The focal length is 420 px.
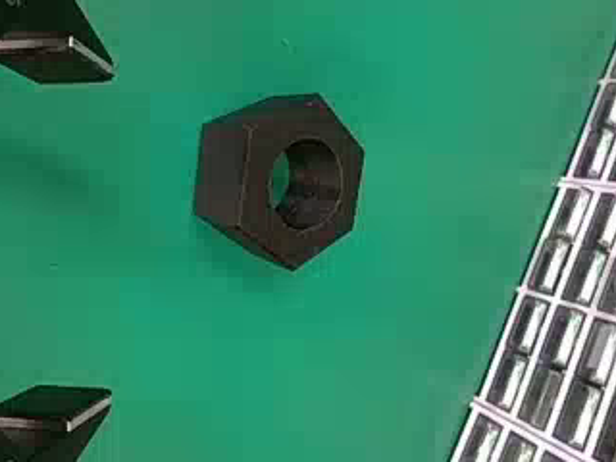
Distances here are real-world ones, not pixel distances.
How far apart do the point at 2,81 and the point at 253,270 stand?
0.543 ft

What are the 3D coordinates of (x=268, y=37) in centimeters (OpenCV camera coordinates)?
(-2.4, -11.8, 25.3)

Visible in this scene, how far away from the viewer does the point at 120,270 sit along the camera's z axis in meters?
0.23

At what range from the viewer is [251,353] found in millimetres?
294

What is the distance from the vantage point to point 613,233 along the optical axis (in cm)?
51.5

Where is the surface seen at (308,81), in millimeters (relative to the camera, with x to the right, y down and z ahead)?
(1, -100, 278)

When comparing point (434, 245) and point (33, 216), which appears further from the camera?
point (434, 245)

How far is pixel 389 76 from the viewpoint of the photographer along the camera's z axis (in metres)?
0.33

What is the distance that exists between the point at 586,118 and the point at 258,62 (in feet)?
1.84

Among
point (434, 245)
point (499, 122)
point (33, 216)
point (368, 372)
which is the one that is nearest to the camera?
point (33, 216)

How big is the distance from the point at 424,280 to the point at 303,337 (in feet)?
0.52

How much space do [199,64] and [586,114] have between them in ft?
1.98

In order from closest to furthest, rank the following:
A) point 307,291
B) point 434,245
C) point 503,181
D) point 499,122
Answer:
point 307,291 → point 434,245 → point 499,122 → point 503,181

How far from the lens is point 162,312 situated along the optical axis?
24.6 cm

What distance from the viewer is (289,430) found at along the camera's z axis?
33.6cm

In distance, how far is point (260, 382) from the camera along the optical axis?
0.31m

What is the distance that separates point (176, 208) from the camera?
0.781ft

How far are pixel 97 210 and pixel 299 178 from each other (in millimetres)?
120

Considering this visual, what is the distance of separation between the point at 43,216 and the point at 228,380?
6.20 inches

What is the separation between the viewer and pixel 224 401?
288mm

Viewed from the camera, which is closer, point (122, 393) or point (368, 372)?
point (122, 393)

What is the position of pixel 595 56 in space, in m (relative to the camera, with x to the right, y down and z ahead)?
(0.409, -0.248, 0.580)
